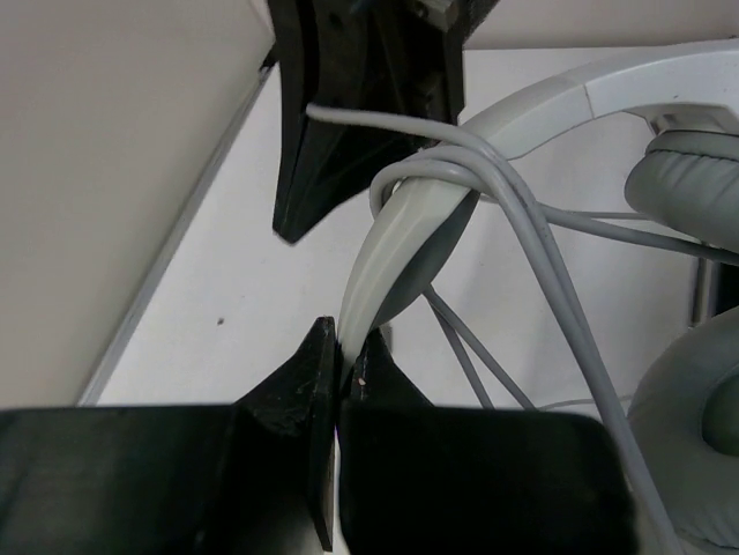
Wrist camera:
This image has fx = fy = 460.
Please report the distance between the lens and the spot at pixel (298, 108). Close to 18.5 centimeters.
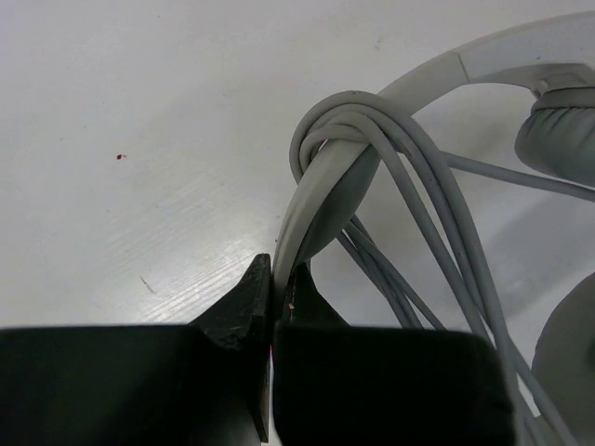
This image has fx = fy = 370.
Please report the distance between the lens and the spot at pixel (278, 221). Close to 30.4 centimeters.
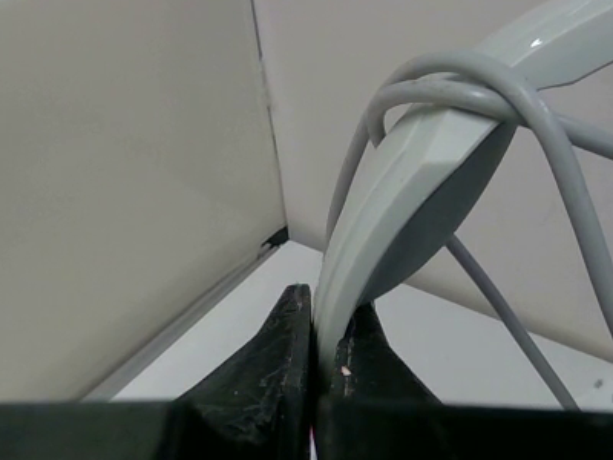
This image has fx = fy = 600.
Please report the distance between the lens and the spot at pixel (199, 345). Close to 94.6 centimeters.
